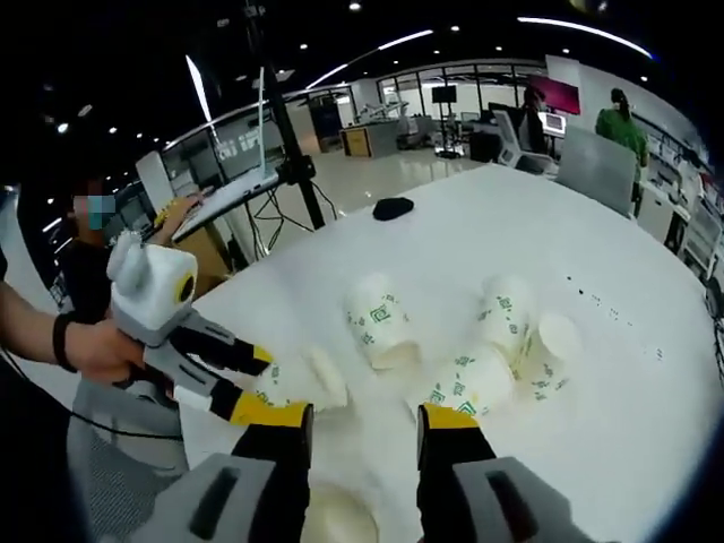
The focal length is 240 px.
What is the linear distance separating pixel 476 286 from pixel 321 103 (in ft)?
21.390

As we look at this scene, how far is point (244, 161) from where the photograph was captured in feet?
15.890

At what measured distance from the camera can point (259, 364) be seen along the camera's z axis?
0.222m

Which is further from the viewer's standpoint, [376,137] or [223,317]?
[376,137]

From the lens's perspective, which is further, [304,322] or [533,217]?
[533,217]

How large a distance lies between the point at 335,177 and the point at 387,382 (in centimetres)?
381.6

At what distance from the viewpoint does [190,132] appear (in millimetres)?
3682

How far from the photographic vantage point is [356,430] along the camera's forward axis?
0.205 meters

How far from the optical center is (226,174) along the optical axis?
4764 mm

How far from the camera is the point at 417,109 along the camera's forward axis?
4.198m

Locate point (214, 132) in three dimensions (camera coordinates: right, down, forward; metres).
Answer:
(-3.703, -3.853, 4.047)

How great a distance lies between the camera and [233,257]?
1.793 m

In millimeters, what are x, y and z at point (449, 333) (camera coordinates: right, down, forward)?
(103, 54, 271)

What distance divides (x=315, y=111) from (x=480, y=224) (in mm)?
6300

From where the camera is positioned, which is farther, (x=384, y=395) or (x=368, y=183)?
(x=368, y=183)

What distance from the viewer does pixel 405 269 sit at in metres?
0.372

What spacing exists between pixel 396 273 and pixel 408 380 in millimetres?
182

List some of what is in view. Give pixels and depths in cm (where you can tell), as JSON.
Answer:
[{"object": "table", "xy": [634, 430]}, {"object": "tripod", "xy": [289, 136], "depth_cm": 49.1}, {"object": "seated person", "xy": [96, 243]}]
